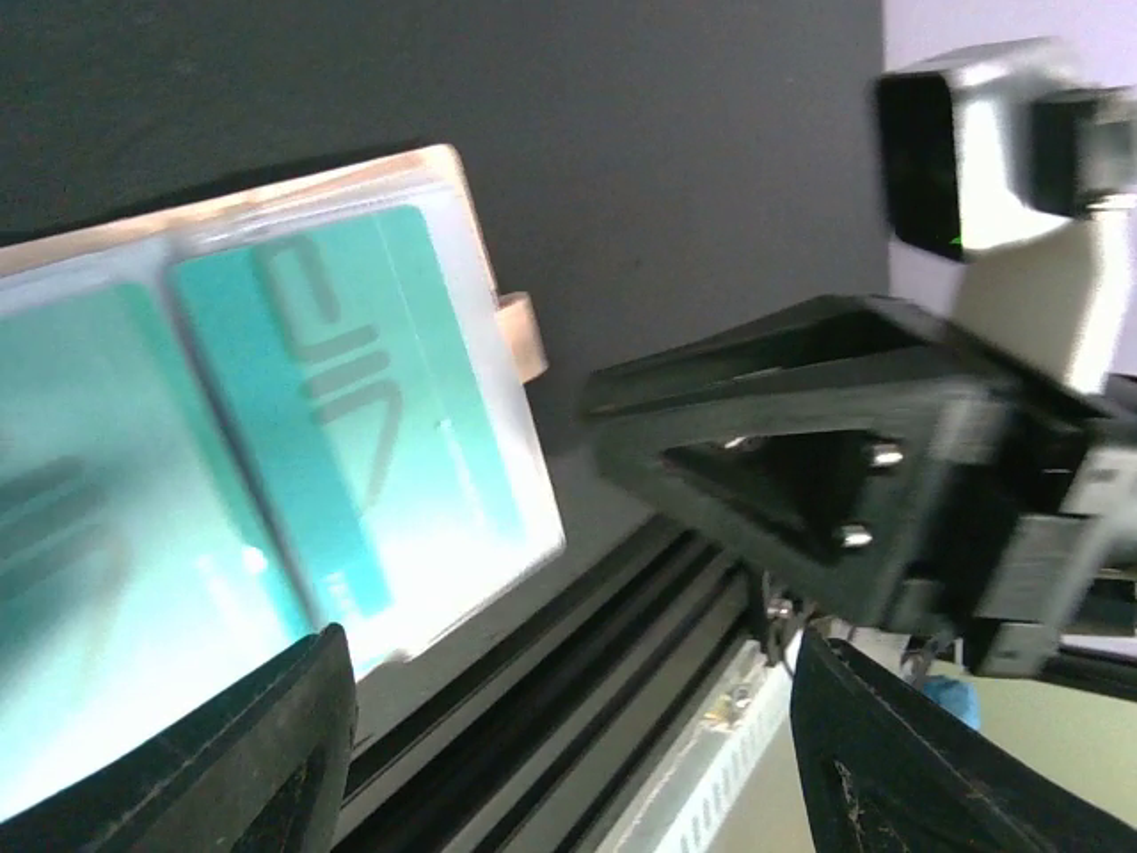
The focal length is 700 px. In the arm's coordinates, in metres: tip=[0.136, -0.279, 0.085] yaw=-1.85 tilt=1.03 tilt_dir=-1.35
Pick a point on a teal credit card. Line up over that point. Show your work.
Teal credit card: pixel (148, 590)
Where the gripper would land: (289, 598)
Offset right in the image ≈ -0.026 m
Offset up in the image ≈ 0.007 m
Image right, in the arm's axes = (cos(yaw), sin(yaw)) = (cos(-1.85), sin(-1.85)) = (-0.276, -0.961)
Image up, in the arm's axes = (-sin(yaw), cos(yaw)) = (0.961, -0.276)
Move = offset right * image right + offset up * image up = -0.026 * (-0.276, -0.961) + 0.007 * (0.961, -0.276) = (0.014, 0.023) m
Goal = tip + move = (0.136, -0.279) + (0.014, 0.023) = (0.150, -0.256) m
Distance to move = sqrt(0.014^2 + 0.023^2) = 0.027 m
Already lined up (within 0.02 m)? 0.027 >= 0.02, so no
